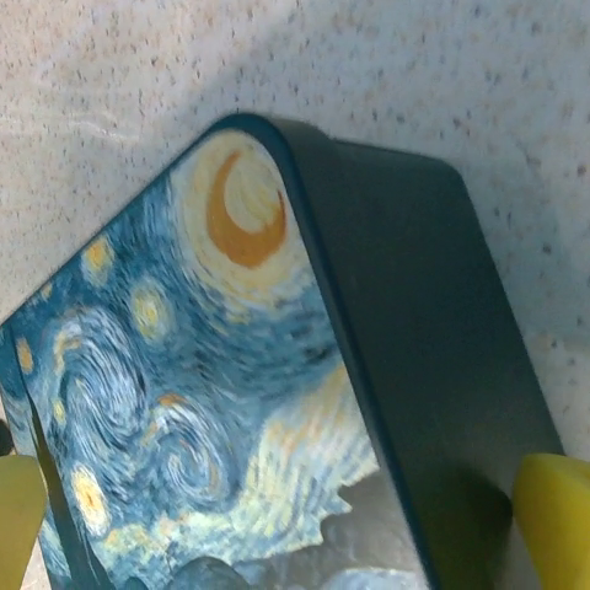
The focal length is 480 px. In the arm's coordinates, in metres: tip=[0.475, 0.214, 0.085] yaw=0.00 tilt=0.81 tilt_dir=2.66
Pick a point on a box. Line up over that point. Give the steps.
Box: at (243, 406)
Going straight down, the gripper lands at: (276, 478)
Offset right in the picture ≈ -0.005 m
Offset up in the picture ≈ 0.015 m
Picture right, in the arm's axes = (cos(yaw), sin(yaw)) = (cos(0.00), sin(0.00)) = (1.000, 0.000)
Picture up, in the arm's axes = (-sin(yaw), cos(yaw)) = (0.000, 1.000)
Move = offset right × picture right + offset up × picture up = -0.005 × (1.000, 0.000) + 0.015 × (0.000, 1.000) = (-0.005, 0.015) m
Target = tip + move = (0.475, 0.214) + (-0.005, 0.015) = (0.470, 0.229) m
Distance to move = √((-0.005)² + 0.015²) = 0.016 m
Lined up to begin with (within 0.02 m)? 0.016 < 0.02, so yes
